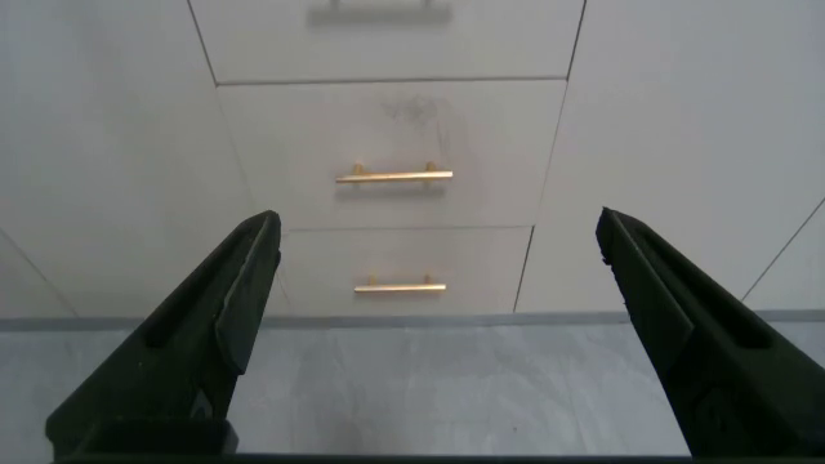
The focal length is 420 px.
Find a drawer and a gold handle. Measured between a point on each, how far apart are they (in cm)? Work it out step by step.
Drawer: at (293, 40), depth: about 44.7 cm
Gold handle: at (359, 178), depth: about 55.3 cm
Difference in the image plane: about 14.6 cm
Depth difference = 55.3 - 44.7 = 10.6 cm
Distance = sqrt(difference in the image plane^2 + depth difference^2) = sqrt(14.6^2 + 10.6^2) = 18.0 cm
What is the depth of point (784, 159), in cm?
56.9
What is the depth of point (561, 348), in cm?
81.2
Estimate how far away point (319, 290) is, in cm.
73.5
